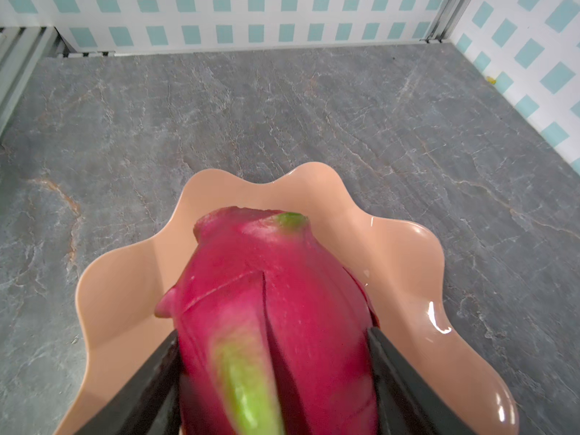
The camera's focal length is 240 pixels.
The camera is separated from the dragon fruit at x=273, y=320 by 76mm.
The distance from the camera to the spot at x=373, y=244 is 205mm.
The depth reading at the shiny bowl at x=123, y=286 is 157mm.
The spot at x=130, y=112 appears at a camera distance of 302mm.
